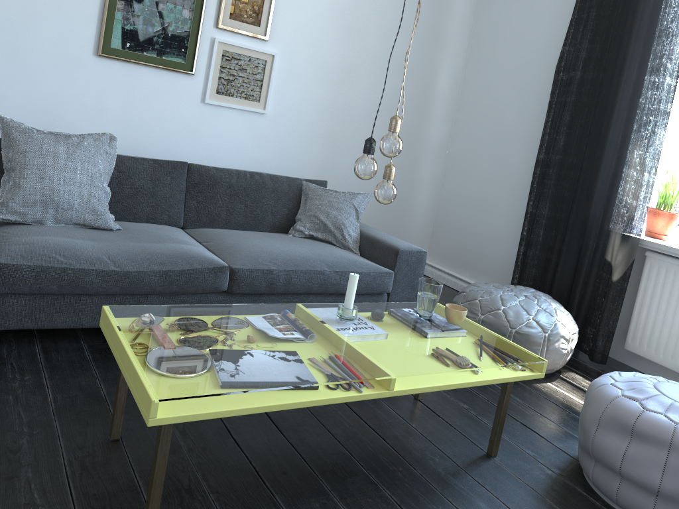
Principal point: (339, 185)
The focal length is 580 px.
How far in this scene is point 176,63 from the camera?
3507 millimetres

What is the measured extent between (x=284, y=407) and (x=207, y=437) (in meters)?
0.57

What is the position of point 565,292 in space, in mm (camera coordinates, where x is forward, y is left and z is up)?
(3618, -1403, -668)

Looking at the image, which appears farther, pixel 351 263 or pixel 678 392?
pixel 351 263

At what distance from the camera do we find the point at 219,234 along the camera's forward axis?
319 centimetres

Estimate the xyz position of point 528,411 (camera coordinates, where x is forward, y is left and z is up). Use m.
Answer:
(2.58, -0.84, -1.00)

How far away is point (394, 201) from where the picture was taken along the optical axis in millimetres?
4599

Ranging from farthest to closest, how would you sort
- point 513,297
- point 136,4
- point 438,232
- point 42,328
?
1. point 438,232
2. point 136,4
3. point 513,297
4. point 42,328

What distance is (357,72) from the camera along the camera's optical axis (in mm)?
4198

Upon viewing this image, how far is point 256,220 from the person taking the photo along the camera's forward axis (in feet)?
11.4

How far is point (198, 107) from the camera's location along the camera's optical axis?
3637 millimetres

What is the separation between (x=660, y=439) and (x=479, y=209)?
2671 millimetres

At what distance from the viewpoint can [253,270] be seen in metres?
2.71

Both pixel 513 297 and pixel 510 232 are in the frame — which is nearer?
pixel 513 297

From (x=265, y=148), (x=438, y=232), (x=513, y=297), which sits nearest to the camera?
(x=513, y=297)

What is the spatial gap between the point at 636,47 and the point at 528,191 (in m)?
1.17

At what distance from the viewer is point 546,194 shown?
3.74 m

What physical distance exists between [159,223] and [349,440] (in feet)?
5.48

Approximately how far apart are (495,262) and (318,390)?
2900 mm

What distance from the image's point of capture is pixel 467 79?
15.4ft

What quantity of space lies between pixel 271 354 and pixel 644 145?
8.77 metres

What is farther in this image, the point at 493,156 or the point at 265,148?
the point at 493,156

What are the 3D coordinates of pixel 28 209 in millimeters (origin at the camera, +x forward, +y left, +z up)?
(2593, 1383, -107)
